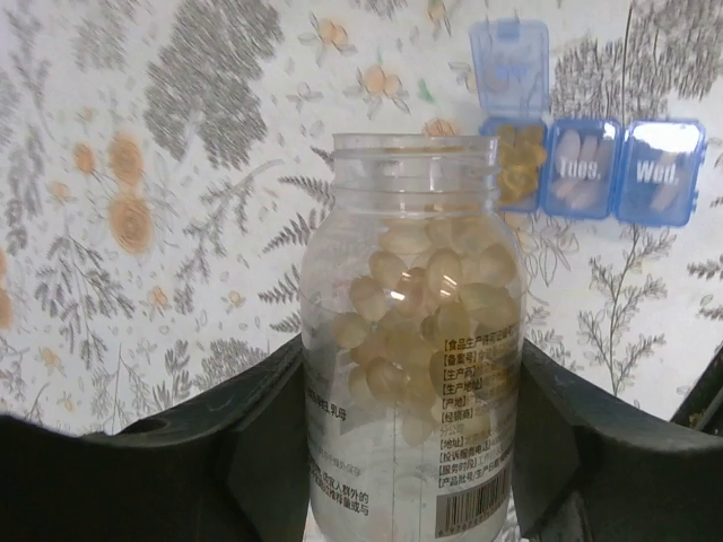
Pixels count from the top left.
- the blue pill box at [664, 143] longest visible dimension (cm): 4
